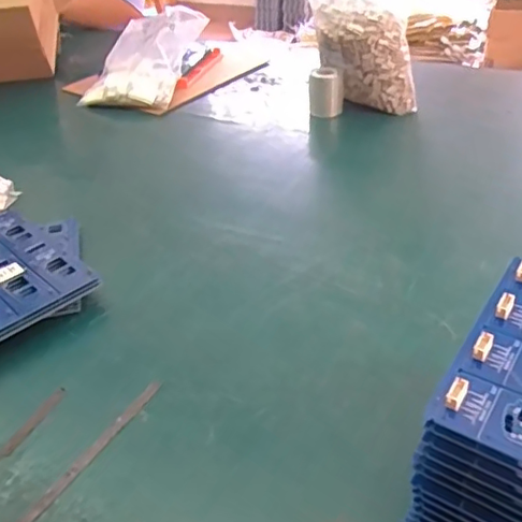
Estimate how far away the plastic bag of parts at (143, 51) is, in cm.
111.6
